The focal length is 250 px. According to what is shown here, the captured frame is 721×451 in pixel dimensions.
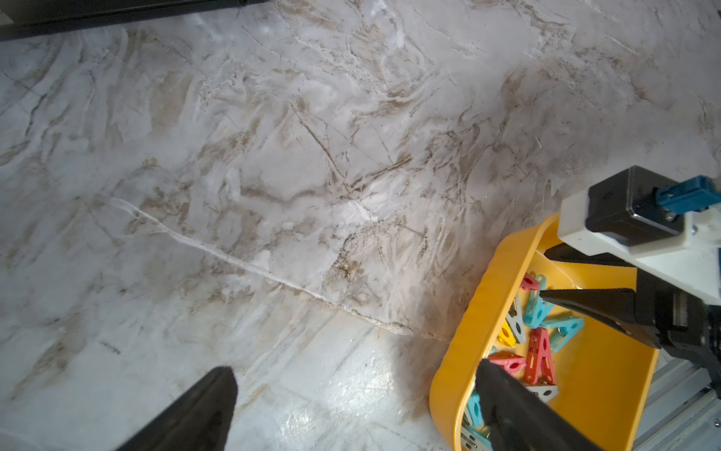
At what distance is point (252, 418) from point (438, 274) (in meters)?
0.215

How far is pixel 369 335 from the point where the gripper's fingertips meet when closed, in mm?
159

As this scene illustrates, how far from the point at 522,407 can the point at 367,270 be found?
19.0cm

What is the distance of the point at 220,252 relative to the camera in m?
0.228

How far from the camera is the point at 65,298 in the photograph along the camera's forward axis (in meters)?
0.200

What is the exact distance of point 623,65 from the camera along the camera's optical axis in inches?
14.84

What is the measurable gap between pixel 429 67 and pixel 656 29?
422 millimetres

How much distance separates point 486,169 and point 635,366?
232 millimetres

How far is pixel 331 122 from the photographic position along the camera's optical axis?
266 mm

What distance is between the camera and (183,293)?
8.59 inches

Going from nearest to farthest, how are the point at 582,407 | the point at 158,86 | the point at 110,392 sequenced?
the point at 110,392 < the point at 158,86 < the point at 582,407

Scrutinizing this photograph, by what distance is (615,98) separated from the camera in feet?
1.197

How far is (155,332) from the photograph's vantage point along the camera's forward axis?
210 mm

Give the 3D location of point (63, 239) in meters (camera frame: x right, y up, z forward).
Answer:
(-0.237, -0.004, 0.204)

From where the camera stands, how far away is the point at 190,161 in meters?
0.232

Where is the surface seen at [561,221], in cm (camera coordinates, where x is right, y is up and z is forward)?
(14.0, 0.7, 17.3)

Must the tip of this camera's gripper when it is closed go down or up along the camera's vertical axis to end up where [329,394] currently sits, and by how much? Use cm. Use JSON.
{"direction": "down", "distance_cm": 8.8}

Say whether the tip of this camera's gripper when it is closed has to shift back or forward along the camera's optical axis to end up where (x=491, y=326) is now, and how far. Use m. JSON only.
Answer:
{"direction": "forward", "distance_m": 0.118}

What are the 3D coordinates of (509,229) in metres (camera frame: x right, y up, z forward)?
(0.180, 0.004, 0.299)

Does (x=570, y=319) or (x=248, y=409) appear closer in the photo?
(x=248, y=409)

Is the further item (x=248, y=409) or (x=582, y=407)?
(x=582, y=407)

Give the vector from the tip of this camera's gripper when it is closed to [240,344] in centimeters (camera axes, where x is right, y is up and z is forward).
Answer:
(-10.2, -4.1, 12.8)

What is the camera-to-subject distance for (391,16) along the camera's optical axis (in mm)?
298

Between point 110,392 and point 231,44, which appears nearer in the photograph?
point 110,392

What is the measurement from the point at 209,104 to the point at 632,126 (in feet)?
1.812

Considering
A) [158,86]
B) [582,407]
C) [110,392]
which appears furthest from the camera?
[582,407]

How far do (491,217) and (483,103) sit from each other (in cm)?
13.3
